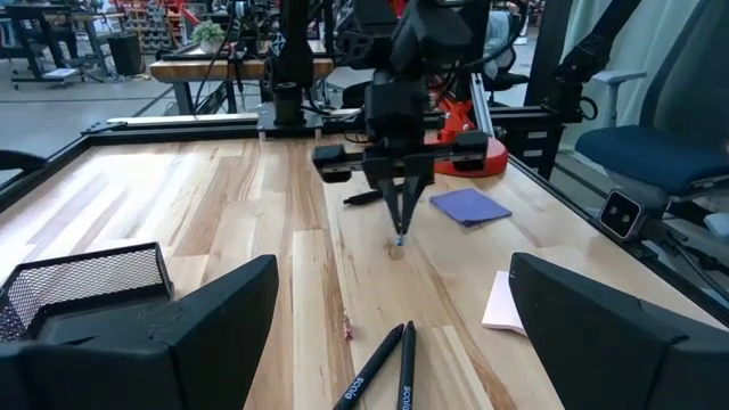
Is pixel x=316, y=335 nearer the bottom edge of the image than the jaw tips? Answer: Yes.
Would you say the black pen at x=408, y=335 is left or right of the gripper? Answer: Confirmed: right.
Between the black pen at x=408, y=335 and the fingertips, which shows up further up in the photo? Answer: In the photo, the fingertips appear further up.
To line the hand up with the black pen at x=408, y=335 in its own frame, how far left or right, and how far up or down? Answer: The gripper should go 0.9 inches to the right and 5.6 inches down.
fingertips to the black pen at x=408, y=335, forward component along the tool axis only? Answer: Close to 5.8 inches.
